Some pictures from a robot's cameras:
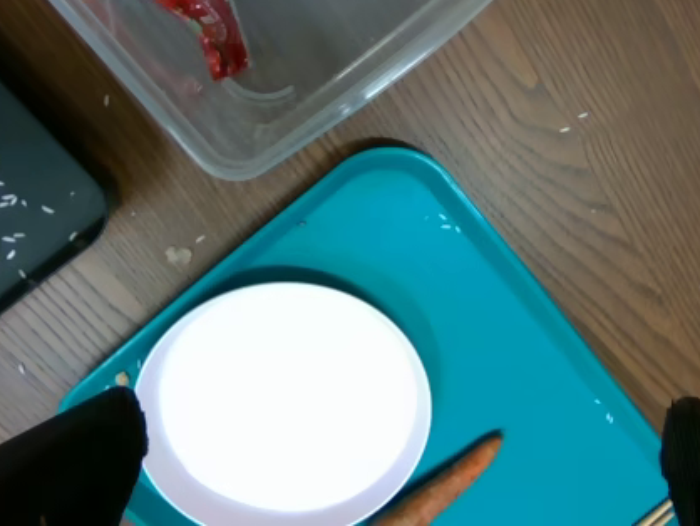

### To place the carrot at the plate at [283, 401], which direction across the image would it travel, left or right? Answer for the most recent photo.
Left

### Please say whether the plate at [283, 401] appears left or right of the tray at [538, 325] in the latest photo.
Left

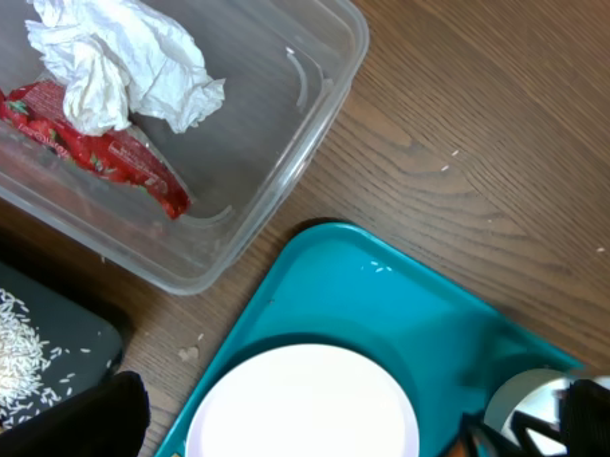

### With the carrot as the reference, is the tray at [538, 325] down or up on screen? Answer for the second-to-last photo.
Up

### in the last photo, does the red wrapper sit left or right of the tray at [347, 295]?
Left

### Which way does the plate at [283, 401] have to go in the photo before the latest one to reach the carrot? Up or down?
Down

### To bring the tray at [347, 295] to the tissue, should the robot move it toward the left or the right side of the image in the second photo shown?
Left

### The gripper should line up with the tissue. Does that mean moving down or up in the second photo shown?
Up

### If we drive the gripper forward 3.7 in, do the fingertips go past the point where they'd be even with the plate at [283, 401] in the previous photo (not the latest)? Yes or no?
No

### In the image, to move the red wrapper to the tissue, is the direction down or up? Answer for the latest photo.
Up

